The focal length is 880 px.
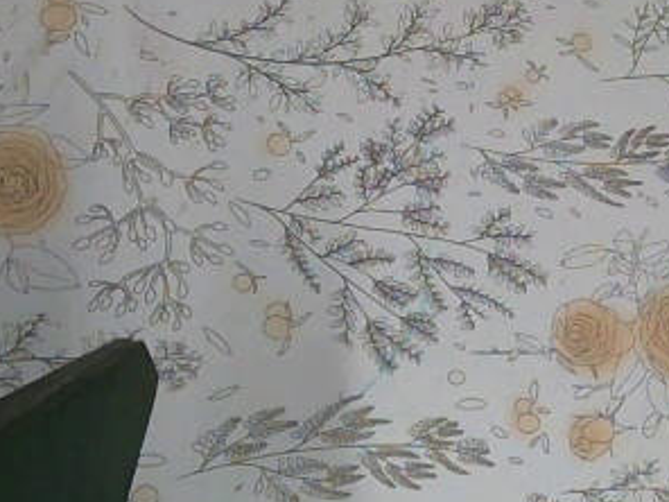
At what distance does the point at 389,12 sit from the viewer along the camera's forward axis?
0.354 metres

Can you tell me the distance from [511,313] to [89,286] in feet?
0.508

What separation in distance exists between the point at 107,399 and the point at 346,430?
0.193 metres

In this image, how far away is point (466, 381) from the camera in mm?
327

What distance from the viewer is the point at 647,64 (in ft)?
1.187

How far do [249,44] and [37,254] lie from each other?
11.0 cm

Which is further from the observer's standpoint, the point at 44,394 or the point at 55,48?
the point at 55,48

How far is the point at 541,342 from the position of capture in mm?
333

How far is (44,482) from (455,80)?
0.270 m

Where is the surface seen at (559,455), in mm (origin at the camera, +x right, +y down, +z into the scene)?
(85, 77, 325)

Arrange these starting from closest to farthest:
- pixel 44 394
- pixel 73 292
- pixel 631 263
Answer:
pixel 44 394, pixel 73 292, pixel 631 263

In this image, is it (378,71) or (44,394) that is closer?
(44,394)

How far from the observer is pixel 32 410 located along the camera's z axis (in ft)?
0.372

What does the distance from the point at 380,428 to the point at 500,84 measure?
145 mm

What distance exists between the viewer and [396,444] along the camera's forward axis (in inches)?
12.60

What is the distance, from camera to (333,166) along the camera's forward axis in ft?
1.111

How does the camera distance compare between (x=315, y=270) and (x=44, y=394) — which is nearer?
(x=44, y=394)

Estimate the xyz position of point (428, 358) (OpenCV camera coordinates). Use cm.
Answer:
(3.6, 4.0, 32.7)

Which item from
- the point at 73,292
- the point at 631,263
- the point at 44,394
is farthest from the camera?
the point at 631,263

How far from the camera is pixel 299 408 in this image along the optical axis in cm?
31.9

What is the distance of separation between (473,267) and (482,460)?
0.072 metres

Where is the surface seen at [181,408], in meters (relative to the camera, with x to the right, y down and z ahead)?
(-0.052, 0.055, 0.315)

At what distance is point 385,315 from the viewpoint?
329mm
